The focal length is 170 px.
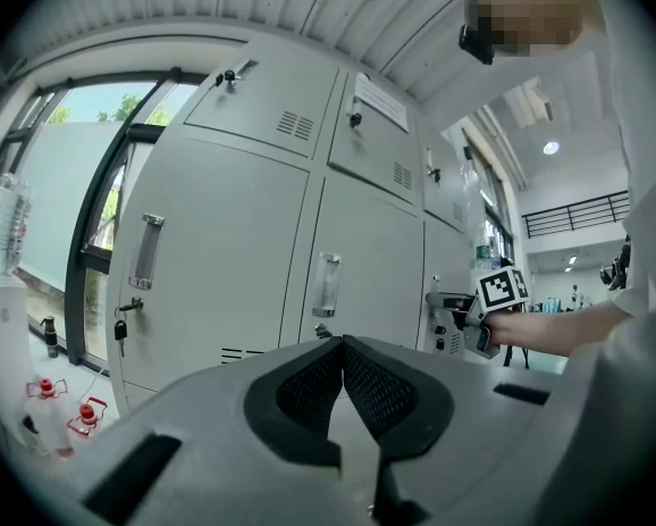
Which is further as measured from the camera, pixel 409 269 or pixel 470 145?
pixel 470 145

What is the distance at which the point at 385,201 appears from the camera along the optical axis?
14.25 inches

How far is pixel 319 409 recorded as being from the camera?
7.9cm

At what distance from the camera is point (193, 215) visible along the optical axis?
8.52 inches

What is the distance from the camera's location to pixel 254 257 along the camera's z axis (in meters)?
0.251

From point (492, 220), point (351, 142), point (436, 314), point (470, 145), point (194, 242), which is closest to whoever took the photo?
point (194, 242)

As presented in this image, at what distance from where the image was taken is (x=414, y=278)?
0.382 meters

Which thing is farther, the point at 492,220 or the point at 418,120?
the point at 492,220

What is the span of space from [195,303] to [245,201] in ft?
0.564

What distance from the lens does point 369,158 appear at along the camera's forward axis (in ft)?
1.153

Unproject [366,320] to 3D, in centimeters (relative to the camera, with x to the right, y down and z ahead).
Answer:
(7.3, 11.3, 32.0)

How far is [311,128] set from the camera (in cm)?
30.2

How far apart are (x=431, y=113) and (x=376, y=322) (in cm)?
178.8

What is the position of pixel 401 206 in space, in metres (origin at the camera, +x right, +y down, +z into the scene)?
(0.178, -0.137, 0.382)

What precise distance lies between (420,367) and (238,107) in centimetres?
45.2

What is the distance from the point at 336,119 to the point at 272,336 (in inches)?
18.41

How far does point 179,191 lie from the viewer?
207mm

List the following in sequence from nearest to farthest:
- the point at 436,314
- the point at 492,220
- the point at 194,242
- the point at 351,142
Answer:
the point at 194,242
the point at 351,142
the point at 436,314
the point at 492,220

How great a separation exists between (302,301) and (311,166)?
24.7 centimetres

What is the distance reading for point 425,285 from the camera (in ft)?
1.303

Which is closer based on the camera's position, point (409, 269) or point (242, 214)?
point (242, 214)

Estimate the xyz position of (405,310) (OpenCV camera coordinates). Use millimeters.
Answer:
(175, 110, 364)

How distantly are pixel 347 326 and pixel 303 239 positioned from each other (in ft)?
0.576
